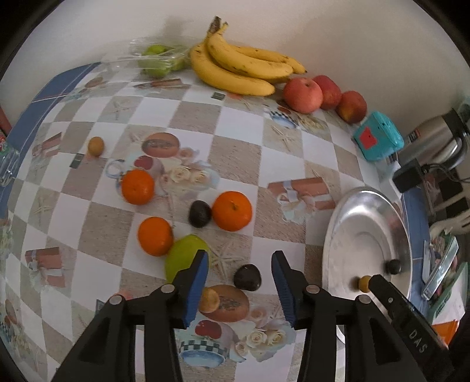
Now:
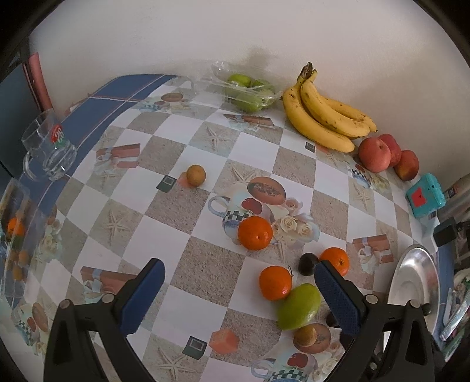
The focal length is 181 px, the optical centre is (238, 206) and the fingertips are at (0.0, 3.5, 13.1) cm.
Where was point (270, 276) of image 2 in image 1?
[146, 227]
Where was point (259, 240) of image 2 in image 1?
[136, 192]
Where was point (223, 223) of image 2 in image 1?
[117, 184]
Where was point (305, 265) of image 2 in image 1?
[191, 214]
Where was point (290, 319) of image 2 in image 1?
[171, 274]
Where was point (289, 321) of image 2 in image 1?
[171, 276]
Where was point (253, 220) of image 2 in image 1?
[132, 174]
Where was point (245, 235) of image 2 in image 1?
[126, 191]
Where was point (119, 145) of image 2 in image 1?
[47, 138]
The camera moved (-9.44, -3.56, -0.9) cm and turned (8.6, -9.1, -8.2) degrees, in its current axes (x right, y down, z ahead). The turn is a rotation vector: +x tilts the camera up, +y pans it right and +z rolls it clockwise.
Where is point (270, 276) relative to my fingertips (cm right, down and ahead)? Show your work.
Same point in image 1: (146, 227)
Lens distortion: too large to triangulate
Depth by eye: about 16.0 cm
Right of the camera: about 3.1 cm
Down from the camera: about 6.6 cm
Offset = (right, down, depth) - fingertips = (3.1, 6.6, 16.0) - (0.0, 3.5, 13.1) = (3.1, 3.1, 2.9) cm
Would closing now pinch that exact spot? no
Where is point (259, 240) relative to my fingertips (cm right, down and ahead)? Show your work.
Same point in image 1: (136, 192)
Lens distortion: too large to triangulate
Depth by eye: about 18.1 cm
Right of the camera = (x - centre x) * depth / focal length = (259 - 238) * 18.1 / 181 = 2.1 cm
Down from the camera = (y - centre y) * depth / focal length = (240 - 206) * 18.1 / 181 = 3.4 cm
Offset = (right, down, depth) - fingertips = (2.1, 3.4, 18.1) - (0.0, 3.5, 13.1) = (2.1, -0.1, 5.0) cm
Would closing now pinch that exact spot? no
